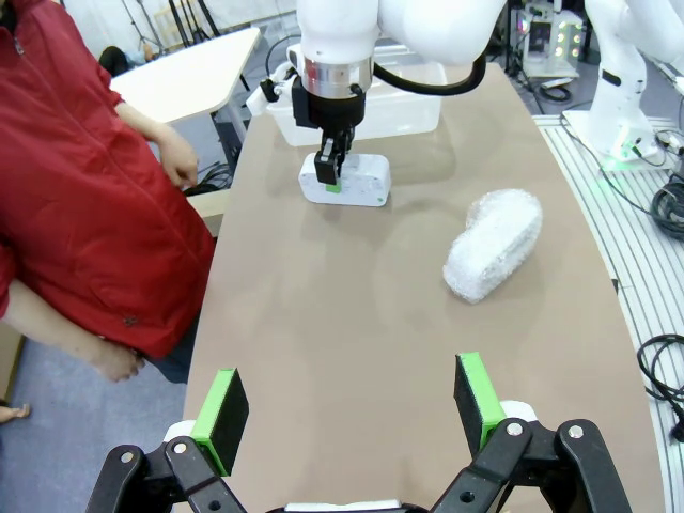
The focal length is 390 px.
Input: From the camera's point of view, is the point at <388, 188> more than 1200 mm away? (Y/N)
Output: N
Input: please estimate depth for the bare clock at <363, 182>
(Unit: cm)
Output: 56.3 cm
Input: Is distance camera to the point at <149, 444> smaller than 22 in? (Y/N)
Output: N
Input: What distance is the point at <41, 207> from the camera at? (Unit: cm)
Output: 40.9 cm
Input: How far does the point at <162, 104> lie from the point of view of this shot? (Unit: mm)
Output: 998 mm
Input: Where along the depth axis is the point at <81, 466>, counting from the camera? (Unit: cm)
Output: 126.6 cm
